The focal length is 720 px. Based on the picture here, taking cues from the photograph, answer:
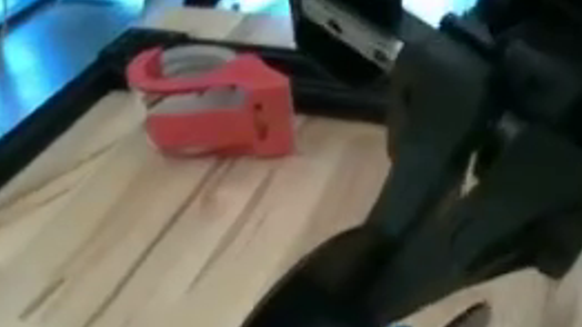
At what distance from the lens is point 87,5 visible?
3243mm

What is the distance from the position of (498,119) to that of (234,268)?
10.47 inches

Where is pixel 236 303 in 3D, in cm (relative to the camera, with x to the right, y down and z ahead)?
(-3.2, 8.3, 41.8)

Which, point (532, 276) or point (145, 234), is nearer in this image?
point (532, 276)

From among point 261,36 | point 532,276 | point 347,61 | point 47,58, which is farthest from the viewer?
point 47,58

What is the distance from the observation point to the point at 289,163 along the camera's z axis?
21.24 inches

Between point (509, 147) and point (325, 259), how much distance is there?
57 mm

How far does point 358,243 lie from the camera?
19.0cm

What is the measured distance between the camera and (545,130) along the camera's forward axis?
187 millimetres

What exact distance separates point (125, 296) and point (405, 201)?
277 millimetres

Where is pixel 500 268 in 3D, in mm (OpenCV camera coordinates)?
(60, 30, 203)

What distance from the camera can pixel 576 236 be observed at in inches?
7.68

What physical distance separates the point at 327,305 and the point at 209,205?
32.5cm

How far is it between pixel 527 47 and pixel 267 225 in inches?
11.65

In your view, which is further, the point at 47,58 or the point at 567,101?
the point at 47,58

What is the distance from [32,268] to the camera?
457 millimetres

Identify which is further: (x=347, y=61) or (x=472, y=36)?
(x=347, y=61)

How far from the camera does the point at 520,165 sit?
18.9 centimetres

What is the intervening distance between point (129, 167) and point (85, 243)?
8.9 centimetres

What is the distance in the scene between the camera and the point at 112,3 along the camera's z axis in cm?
324.7

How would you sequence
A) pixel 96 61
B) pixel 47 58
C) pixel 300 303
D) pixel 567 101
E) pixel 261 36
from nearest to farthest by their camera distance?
1. pixel 300 303
2. pixel 567 101
3. pixel 96 61
4. pixel 261 36
5. pixel 47 58

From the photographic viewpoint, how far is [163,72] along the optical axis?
565 millimetres

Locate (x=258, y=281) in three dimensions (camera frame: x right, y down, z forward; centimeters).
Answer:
(-1.9, 7.2, 43.2)
